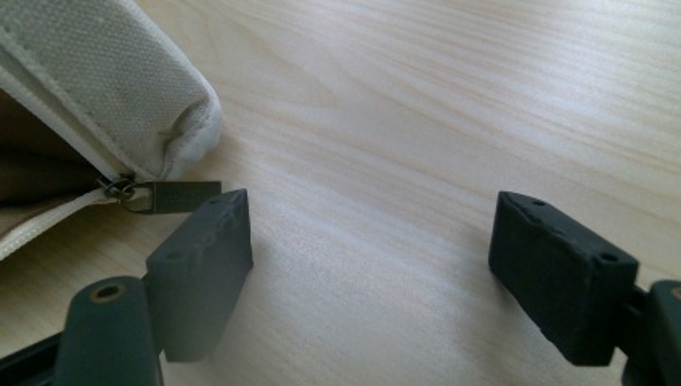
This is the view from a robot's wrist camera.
Is the spot at pixel [439, 114] at less than 42 cm from the camera? Reply YES or NO.
=> YES
Is the spot at pixel [485, 61] at less than 8 cm from the camera? Reply YES or NO.
=> NO
Is the spot at pixel [405, 293] at less than 20 cm from the camera? Reply YES or NO.
=> YES
Is the spot at pixel [659, 227] at less than 6.2 cm from the camera? Reply YES or NO.
=> NO
Is the spot at pixel [420, 126] at less than 6.9 cm from the camera? Reply YES or NO.
=> NO
Is the spot at pixel [590, 145] at less than 30 cm from the camera? Reply YES or NO.
=> YES
distance from camera to the spot at pixel [376, 103]?
=> about 17.3 cm
